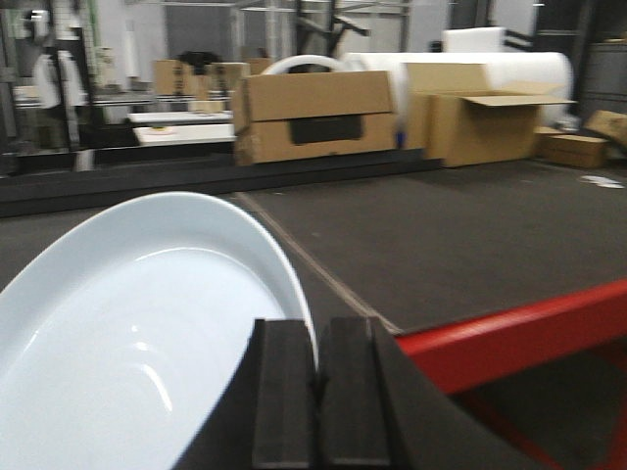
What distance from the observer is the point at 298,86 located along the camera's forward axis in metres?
1.406

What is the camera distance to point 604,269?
910 mm

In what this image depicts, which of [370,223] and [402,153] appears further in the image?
[402,153]

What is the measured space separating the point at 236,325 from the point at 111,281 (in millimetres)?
78

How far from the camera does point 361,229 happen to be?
3.769 ft

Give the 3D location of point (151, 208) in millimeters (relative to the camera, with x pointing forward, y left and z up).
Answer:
(235, 78, 5)

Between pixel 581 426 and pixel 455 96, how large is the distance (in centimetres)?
111.2

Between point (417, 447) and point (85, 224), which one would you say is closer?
point (417, 447)

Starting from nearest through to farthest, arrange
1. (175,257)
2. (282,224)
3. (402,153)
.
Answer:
(175,257) → (282,224) → (402,153)

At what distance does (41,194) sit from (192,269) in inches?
47.03

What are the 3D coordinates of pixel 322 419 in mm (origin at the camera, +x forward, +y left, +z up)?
(84, -1, -35)

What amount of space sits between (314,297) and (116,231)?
61.0 centimetres

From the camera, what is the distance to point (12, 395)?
0.702 ft

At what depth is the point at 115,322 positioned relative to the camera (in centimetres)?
22.1

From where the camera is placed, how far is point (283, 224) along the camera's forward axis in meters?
1.182

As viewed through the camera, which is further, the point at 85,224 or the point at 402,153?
the point at 402,153

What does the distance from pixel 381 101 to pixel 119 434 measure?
1421 mm

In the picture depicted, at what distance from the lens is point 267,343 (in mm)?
100

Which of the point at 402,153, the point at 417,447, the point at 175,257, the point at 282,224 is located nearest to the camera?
the point at 417,447

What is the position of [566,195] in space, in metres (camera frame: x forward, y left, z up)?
(1.362, -0.700, 0.065)

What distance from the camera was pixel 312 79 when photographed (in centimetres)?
140.8

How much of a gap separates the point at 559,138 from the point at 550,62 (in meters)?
0.422

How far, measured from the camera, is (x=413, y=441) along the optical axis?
7.1 centimetres
